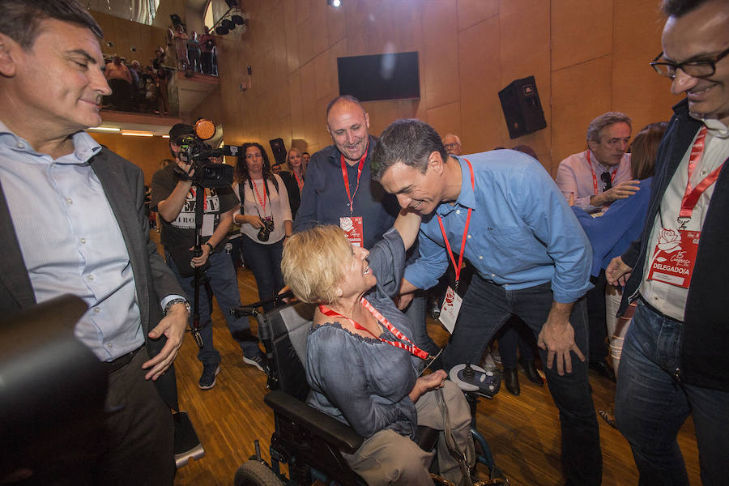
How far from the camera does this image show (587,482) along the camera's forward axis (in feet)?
4.70

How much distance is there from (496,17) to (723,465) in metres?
4.47

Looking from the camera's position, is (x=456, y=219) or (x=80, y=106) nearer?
(x=80, y=106)

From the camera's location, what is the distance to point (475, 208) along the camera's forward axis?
4.69 ft

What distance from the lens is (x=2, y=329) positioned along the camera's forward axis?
36 cm

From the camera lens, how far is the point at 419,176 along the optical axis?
1311mm

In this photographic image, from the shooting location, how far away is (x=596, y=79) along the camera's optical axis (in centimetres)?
322

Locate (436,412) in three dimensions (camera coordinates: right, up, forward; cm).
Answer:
(30, -71, 138)

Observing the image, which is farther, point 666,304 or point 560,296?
point 560,296

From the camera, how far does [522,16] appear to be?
365 centimetres

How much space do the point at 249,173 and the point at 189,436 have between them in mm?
2557

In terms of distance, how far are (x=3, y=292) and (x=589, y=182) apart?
3.45m

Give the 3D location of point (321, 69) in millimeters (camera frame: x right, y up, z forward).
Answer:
(-920, 3690, 6969)

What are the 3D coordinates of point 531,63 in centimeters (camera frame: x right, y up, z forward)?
(188, 201, 368)

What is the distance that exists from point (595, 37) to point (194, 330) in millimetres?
4402

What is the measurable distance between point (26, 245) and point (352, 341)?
972mm

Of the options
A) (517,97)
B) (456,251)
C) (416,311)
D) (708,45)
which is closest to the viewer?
(708,45)

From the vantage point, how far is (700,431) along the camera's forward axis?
971 millimetres

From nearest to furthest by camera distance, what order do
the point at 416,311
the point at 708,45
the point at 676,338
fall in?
the point at 708,45
the point at 676,338
the point at 416,311

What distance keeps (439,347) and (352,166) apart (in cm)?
171

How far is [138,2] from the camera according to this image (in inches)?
501

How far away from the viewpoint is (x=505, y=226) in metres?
1.39

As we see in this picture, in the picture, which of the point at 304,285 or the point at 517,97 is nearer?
the point at 304,285
